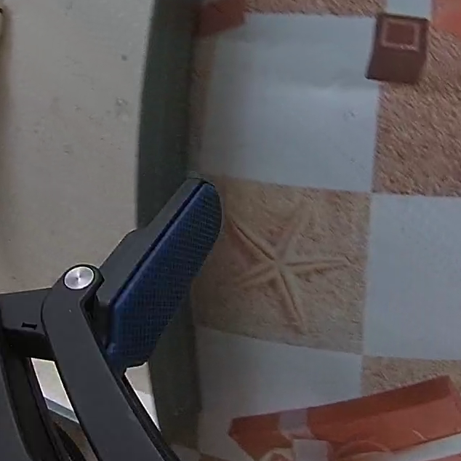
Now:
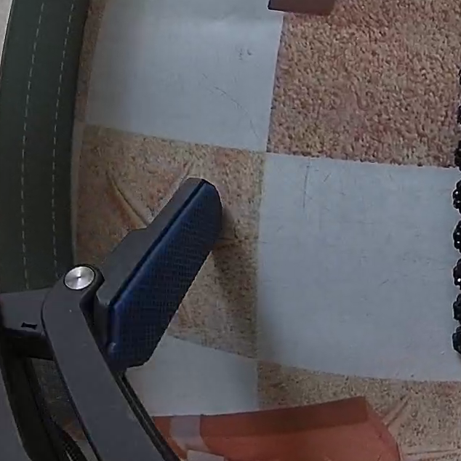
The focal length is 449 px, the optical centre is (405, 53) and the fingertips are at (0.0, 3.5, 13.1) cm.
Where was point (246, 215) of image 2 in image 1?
[357, 242]
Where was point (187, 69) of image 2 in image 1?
[299, 127]
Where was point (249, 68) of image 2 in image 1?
[354, 127]
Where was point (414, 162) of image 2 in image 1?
out of view
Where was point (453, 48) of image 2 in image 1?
out of view
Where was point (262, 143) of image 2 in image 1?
[367, 186]
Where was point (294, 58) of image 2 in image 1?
[391, 118]
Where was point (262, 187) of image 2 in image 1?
[369, 219]
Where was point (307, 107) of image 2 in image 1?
[403, 156]
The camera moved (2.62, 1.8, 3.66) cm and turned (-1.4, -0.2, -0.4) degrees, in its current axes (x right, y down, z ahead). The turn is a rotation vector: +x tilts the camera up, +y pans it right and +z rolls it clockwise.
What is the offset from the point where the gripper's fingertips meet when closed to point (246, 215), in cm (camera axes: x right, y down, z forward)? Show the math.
Same point in image 1: (357, 242)
Lens distortion: too large to triangulate
Depth ≈ 11.2 cm
Right of the camera ≈ -4.3 cm
Down from the camera ≈ 4.4 cm
From the fingertips = (right, down, depth) - fingertips = (-4.3, 4.4, 11.2) - (0.0, 3.5, 13.1) = (-4.3, 0.9, -1.9) cm
Between the fingers? maybe
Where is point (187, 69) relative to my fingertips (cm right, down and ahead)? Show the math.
Same point in image 1: (299, 127)
Lens distortion: too large to triangulate
Depth ≈ 12.2 cm
Right of the camera ≈ -6.4 cm
Down from the camera ≈ 0.5 cm
From the fingertips = (right, down, depth) - fingertips = (-6.4, 0.5, 12.2) - (0.0, 3.5, 13.1) = (-6.4, -3.0, -0.9) cm
Between the fingers? no
